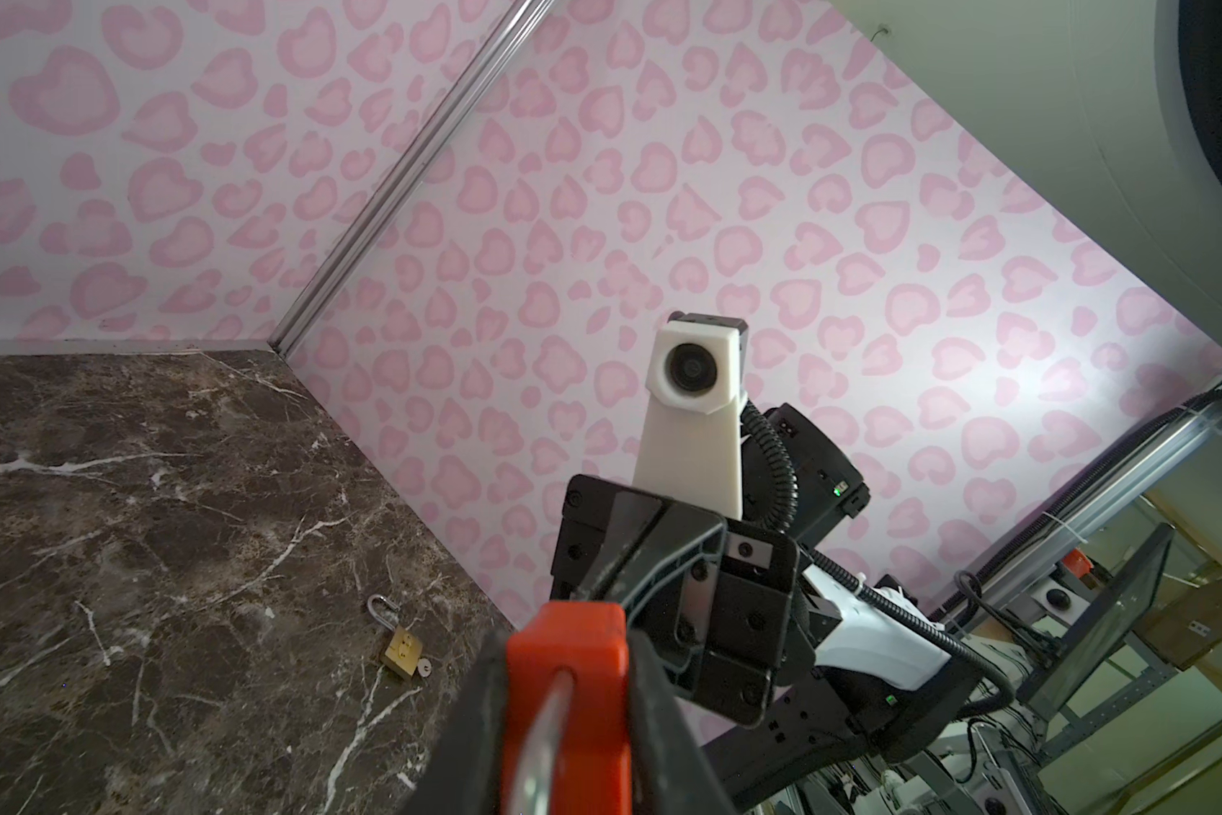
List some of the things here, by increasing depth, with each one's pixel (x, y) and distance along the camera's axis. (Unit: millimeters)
- black monitor: [1130, 595]; 509 mm
- brass padlock: [404, 651]; 546 mm

